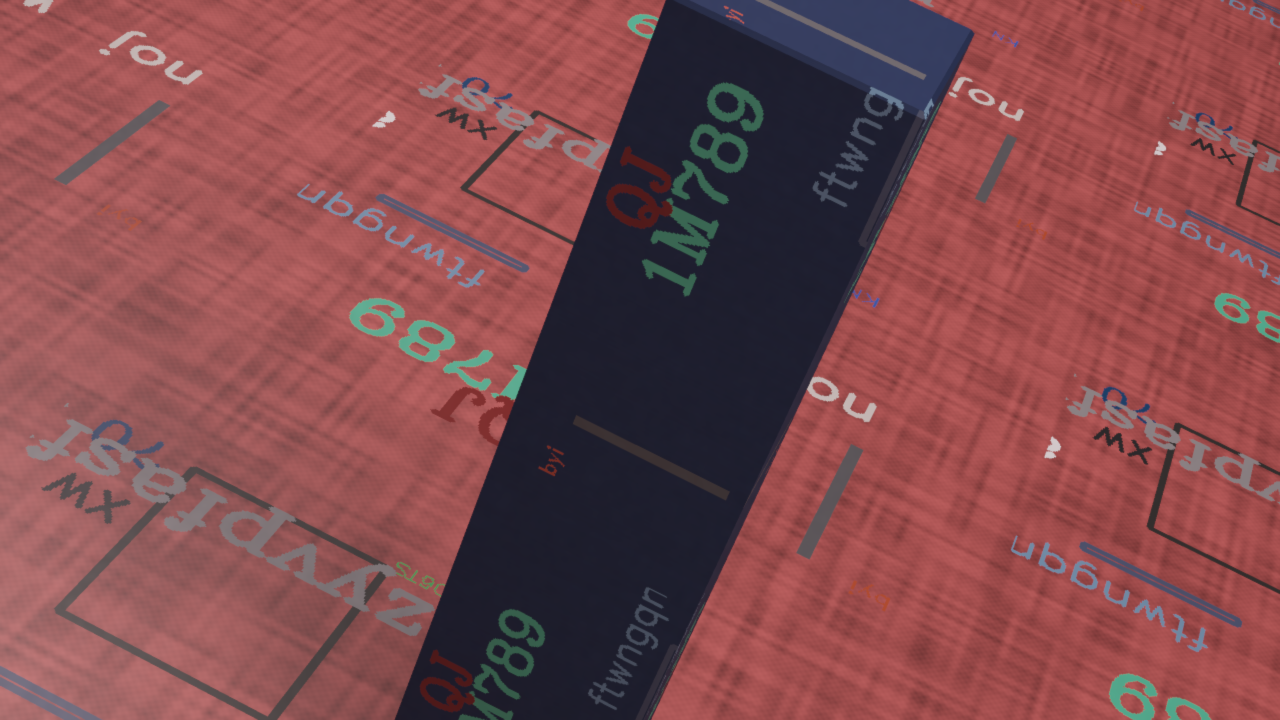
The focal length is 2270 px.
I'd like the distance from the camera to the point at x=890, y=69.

Roughly 14 inches from the viewpoint.

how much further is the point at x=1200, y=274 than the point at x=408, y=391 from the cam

Around 7 inches, I think.

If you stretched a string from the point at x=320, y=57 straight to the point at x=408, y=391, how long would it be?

Around 6 inches.

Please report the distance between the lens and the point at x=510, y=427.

Its depth is about 16 inches.

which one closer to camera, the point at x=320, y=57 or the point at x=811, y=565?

The point at x=811, y=565, I think.

